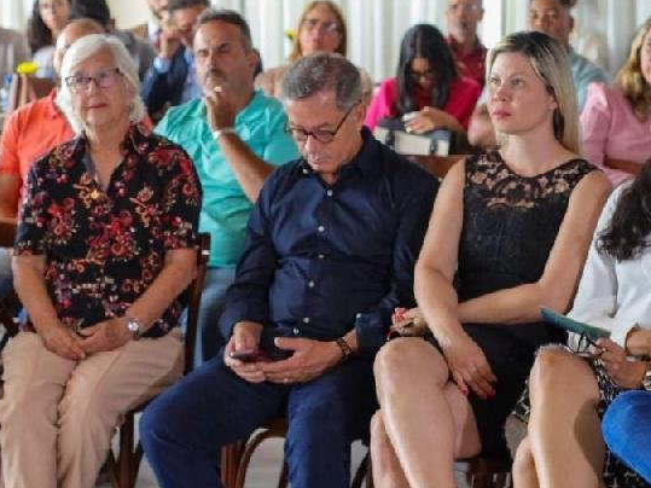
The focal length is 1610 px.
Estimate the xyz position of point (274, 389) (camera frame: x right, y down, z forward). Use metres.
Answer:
(-0.10, 0.29, 3.26)

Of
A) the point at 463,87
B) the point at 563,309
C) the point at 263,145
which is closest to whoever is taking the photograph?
the point at 563,309

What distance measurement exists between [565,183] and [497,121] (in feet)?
0.61

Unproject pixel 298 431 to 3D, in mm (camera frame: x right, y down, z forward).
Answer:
(-52, 365, 3122)

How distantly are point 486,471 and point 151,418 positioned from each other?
689 mm

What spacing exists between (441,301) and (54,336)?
2.79 ft

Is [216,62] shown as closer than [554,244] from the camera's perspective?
No

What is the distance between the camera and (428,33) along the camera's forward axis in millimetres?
5871

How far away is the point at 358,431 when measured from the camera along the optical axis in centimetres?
319

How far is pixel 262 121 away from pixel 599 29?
13.1 feet

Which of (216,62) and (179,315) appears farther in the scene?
(216,62)

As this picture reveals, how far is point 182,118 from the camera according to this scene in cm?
440

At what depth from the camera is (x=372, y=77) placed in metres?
8.43

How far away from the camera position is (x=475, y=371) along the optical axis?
10.0 feet

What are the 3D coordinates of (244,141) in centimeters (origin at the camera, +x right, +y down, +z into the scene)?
(-21, -27, 420)

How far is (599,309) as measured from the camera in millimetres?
3063

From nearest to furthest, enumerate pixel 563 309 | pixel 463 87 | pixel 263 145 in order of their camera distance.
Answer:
pixel 563 309 < pixel 263 145 < pixel 463 87

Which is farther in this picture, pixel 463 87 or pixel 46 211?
pixel 463 87

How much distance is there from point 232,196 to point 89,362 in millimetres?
822

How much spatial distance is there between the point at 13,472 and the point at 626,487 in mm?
1302

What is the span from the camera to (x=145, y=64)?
7456mm

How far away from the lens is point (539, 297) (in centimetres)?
316

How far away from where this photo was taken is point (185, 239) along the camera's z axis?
3525 mm
